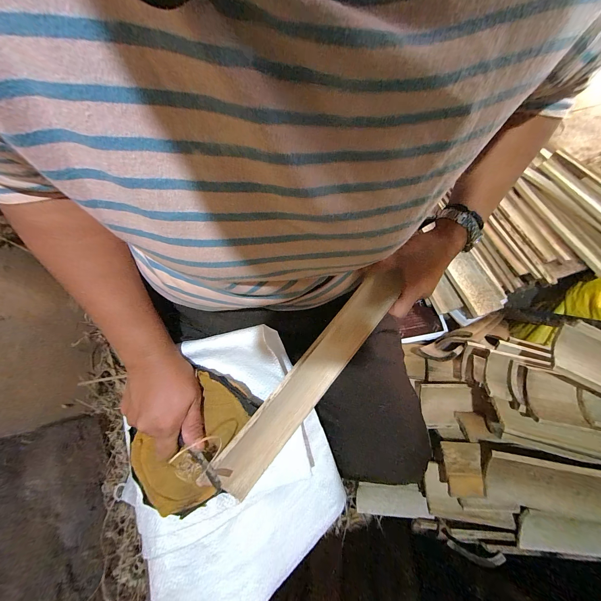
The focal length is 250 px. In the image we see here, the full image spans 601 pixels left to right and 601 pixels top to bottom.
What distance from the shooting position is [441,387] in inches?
17.80

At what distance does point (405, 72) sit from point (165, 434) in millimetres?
364

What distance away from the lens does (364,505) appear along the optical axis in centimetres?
48.5

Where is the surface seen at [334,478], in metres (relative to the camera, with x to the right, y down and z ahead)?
(0.050, 0.261, 0.371)

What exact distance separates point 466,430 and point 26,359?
3.129 ft

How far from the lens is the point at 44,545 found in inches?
16.59

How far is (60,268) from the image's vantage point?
0.831 ft

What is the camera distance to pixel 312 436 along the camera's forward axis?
370 mm

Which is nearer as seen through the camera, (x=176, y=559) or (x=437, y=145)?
(x=437, y=145)

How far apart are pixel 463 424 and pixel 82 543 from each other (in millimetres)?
697

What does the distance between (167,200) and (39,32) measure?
7.3 cm

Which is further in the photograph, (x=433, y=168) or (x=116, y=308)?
(x=116, y=308)

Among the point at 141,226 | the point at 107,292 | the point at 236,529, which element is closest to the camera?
the point at 141,226

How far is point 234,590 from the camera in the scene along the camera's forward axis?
282mm

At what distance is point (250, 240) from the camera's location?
0.183 meters

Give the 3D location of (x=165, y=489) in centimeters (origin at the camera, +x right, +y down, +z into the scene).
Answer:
(-15.2, 21.2, 28.4)

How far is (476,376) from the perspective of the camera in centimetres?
41.1

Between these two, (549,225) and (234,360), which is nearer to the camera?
(234,360)

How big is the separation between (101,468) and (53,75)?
70.0cm

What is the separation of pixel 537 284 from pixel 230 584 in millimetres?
811

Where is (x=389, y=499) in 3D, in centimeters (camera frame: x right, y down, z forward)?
(16.9, 37.9, 48.2)

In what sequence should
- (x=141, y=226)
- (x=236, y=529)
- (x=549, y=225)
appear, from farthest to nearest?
1. (x=549, y=225)
2. (x=236, y=529)
3. (x=141, y=226)

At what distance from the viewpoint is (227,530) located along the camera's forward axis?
298 mm
